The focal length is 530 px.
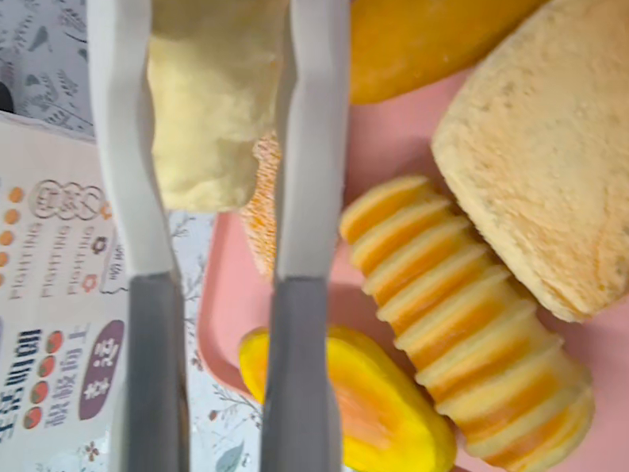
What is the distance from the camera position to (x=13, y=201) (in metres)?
0.275

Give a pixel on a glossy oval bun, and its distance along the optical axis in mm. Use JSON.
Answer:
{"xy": [370, 423], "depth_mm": 286}

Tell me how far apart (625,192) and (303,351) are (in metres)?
0.221

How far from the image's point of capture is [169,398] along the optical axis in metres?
0.065

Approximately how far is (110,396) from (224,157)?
0.305m

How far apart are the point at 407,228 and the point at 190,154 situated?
17.7cm

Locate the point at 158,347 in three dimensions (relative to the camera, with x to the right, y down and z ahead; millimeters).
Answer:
(-20, 13, 66)

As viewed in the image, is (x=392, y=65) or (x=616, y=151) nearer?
(x=616, y=151)

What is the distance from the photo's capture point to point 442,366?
27.2 centimetres

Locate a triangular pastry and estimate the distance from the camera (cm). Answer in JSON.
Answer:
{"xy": [569, 133], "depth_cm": 25.1}

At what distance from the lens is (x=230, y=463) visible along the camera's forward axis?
1.203 ft

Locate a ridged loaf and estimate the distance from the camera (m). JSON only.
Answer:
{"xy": [461, 332], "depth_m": 0.270}

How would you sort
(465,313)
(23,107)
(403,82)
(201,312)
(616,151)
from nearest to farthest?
(616,151) < (465,313) < (403,82) < (201,312) < (23,107)

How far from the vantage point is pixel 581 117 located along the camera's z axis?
249mm

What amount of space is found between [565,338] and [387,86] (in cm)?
14.7

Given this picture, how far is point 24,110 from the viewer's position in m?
0.479

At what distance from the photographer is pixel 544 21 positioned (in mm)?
250

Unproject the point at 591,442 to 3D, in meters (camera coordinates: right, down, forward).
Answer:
(0.126, 0.090, 0.285)

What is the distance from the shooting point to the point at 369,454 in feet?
0.941

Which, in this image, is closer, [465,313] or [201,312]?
[465,313]
